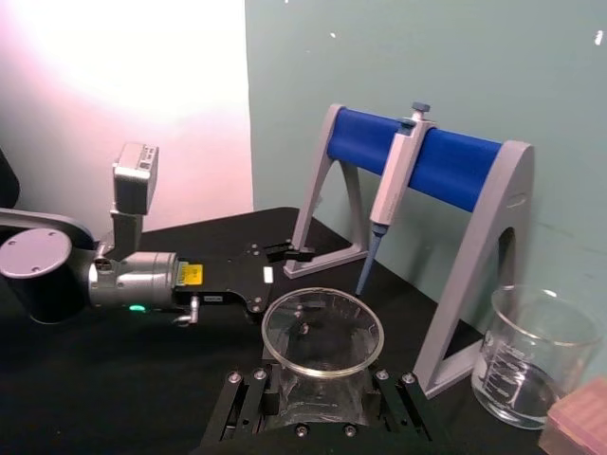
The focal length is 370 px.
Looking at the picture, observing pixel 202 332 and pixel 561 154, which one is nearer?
pixel 561 154

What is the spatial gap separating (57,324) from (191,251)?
0.795 feet

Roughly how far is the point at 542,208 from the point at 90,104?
0.92m

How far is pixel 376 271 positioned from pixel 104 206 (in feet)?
2.39

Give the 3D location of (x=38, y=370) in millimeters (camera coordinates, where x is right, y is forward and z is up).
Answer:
(-301, 423, -163)

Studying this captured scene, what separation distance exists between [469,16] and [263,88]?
1.979 ft

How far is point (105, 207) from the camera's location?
0.97 m

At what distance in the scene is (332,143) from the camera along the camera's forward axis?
54.2 cm

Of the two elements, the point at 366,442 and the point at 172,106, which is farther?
the point at 172,106

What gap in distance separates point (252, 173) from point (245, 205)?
4.10 inches

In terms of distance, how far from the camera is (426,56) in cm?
49.8

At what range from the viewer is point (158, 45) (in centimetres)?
88.0

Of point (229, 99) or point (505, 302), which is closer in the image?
point (505, 302)

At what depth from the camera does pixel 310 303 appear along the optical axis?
172 mm

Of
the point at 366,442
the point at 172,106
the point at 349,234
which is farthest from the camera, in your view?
the point at 172,106

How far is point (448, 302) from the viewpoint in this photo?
373mm

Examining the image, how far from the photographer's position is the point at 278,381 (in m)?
0.15

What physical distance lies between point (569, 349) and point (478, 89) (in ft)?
0.98

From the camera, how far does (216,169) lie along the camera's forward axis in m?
1.07

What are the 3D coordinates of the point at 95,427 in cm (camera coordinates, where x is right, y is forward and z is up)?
(-20.1, 36.1, -19.6)

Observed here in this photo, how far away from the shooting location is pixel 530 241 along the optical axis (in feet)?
1.39

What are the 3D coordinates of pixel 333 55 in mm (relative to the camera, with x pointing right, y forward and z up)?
(58, 672, 311)

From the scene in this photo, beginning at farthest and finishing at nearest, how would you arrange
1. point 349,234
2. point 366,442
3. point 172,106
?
point 172,106 > point 349,234 > point 366,442
